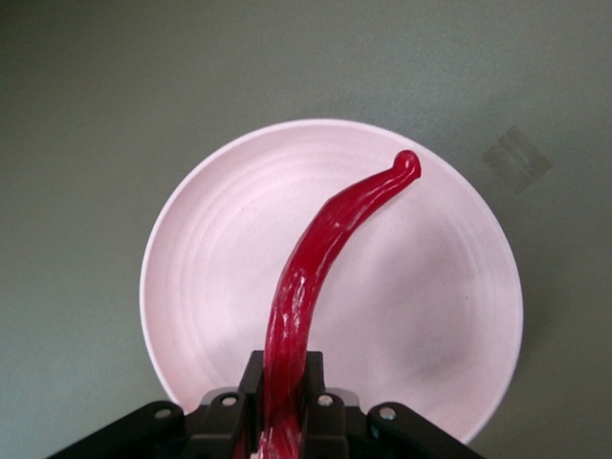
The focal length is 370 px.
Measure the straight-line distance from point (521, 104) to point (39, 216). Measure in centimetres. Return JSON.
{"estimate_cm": 29.0}
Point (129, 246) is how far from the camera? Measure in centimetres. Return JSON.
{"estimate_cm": 22.9}
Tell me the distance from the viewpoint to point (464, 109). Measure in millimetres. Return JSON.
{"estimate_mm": 188}
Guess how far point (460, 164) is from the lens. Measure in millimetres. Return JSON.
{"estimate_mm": 192}
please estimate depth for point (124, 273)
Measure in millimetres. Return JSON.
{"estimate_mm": 232}
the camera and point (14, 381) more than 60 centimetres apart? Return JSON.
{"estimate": false}
